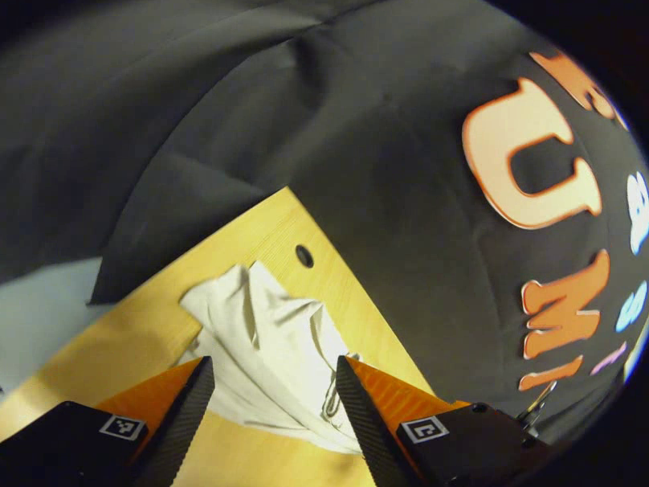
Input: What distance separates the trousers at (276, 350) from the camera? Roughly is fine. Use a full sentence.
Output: Relative to the camera, the trousers at (276, 350) sits at a depth of 31 cm.
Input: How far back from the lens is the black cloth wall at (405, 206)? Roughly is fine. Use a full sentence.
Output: From the lens, the black cloth wall at (405, 206) is about 56 cm away.
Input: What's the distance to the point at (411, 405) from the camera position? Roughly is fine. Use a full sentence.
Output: Looking through the camera, the point at (411, 405) is about 9 cm away.
